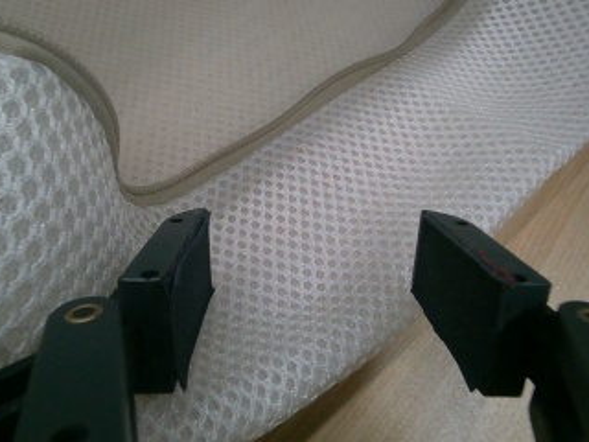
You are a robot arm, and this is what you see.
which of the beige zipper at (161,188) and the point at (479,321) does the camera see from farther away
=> The beige zipper at (161,188)
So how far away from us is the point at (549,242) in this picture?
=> 0.143 metres
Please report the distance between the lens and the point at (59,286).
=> 0.068 metres
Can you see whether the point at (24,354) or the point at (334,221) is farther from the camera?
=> The point at (334,221)
